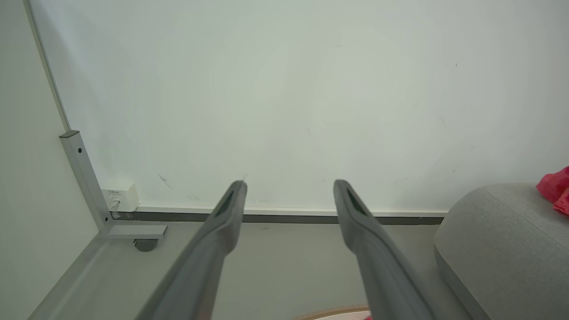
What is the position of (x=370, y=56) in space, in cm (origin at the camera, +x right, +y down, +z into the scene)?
(23.2, -30.8, 57.6)

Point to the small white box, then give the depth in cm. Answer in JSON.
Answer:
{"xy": [119, 196], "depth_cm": 67.9}

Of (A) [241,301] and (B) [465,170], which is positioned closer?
(A) [241,301]

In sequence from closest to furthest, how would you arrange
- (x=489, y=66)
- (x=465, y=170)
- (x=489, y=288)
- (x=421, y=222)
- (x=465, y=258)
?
(x=489, y=288) < (x=465, y=258) < (x=489, y=66) < (x=465, y=170) < (x=421, y=222)

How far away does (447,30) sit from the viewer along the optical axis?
55.3 centimetres

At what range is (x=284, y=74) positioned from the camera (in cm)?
58.5

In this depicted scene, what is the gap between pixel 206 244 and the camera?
0.07 m

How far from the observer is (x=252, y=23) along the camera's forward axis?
526 millimetres

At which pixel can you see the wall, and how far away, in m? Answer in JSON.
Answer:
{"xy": [285, 110], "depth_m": 0.632}

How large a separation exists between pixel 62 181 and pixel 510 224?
102.2 cm

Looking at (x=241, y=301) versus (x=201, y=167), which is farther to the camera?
(x=201, y=167)

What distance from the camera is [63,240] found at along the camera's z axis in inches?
19.22

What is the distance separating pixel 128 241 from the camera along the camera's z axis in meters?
0.69

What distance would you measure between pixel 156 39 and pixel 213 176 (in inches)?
16.04

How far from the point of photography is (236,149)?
680 millimetres

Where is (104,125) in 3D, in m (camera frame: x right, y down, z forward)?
(-0.532, -0.134, 0.618)

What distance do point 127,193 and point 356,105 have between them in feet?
2.50

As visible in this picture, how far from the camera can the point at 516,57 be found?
23.08 inches

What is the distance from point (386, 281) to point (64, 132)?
0.72 meters
